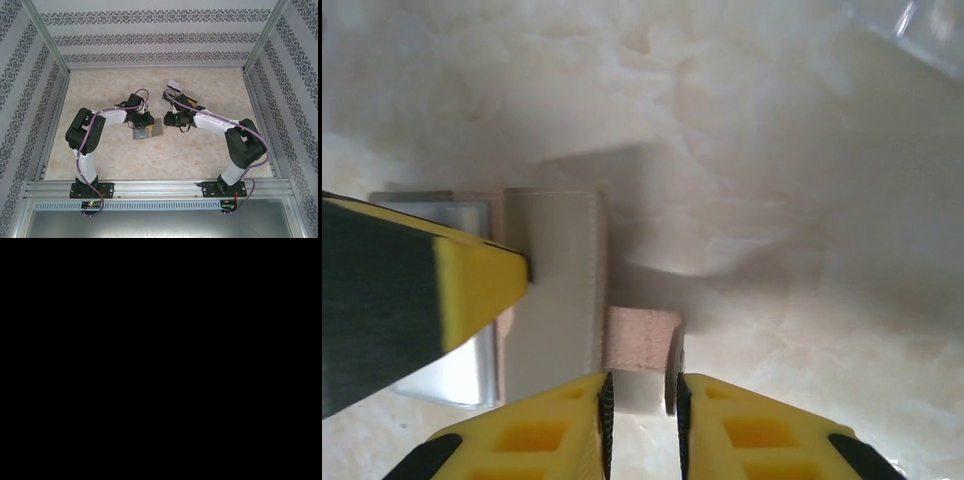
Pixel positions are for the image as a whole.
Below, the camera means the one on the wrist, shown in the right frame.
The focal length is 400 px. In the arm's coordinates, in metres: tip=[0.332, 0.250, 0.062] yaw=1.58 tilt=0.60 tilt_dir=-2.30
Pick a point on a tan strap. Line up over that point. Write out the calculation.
Tan strap: at (641, 341)
Going straight down, the gripper lands at: (711, 335)
Error right in the picture ≈ -0.022 m
Error up in the picture ≈ -0.002 m
Picture right, in the arm's axes = (cos(yaw), sin(yaw)) = (cos(1.58), sin(1.58)) = (-0.009, 1.000)
Picture up, in the arm's axes = (-sin(yaw), cos(yaw)) = (-1.000, -0.009)
Move = error right × picture right + error up × picture up = -0.022 × (-0.009, 1.000) + (-0.002) × (-1.000, -0.009) = (0.002, -0.022) m
Goal = tip + move = (0.332, 0.250) + (0.002, -0.022) = (0.334, 0.228) m
Length of the move = √(0.002² + (-0.022)²) = 0.022 m
Lined up before moving (within 0.02 m)? 0.022 ≥ 0.02, so no
